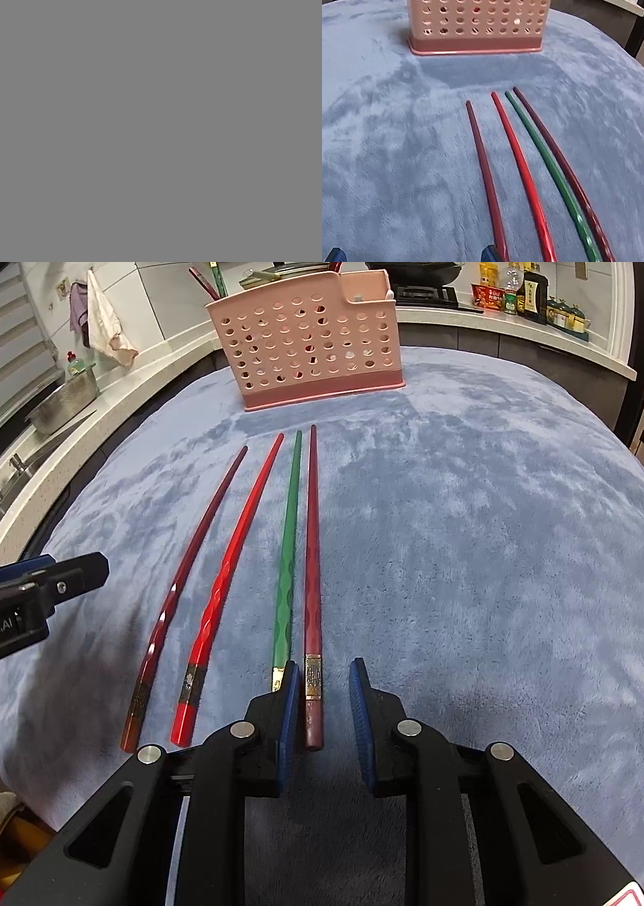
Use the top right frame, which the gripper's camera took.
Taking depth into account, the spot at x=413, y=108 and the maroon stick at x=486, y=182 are 9.9 cm apart.
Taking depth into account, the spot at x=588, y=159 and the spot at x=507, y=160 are 8.3 cm apart.
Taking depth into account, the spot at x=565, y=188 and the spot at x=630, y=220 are 7.3 cm apart.
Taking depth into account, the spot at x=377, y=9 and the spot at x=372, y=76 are 23.3 cm apart.
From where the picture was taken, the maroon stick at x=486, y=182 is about 19.4 cm away.
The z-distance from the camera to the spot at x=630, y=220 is 19.8 cm.
